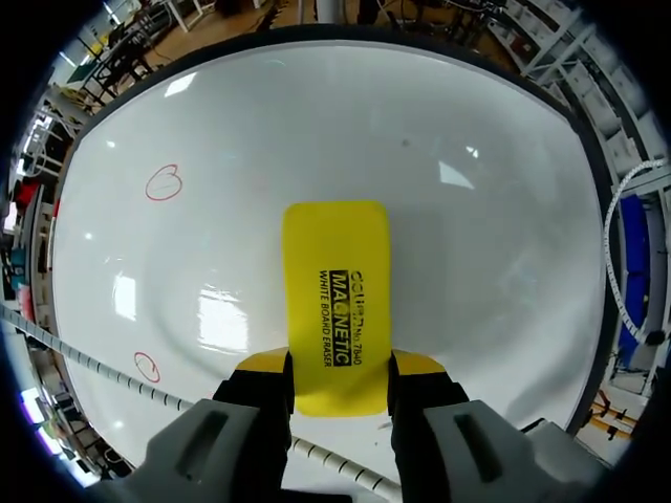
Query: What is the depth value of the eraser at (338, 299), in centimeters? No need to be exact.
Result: 9 centimeters
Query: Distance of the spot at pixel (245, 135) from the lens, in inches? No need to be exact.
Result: 5 inches
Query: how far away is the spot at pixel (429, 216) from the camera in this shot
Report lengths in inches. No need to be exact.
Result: 5 inches
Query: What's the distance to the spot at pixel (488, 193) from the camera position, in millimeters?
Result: 128 millimeters
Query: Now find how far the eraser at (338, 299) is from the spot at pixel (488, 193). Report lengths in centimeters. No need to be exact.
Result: 13 centimeters
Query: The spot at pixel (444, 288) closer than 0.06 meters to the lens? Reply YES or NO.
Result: NO
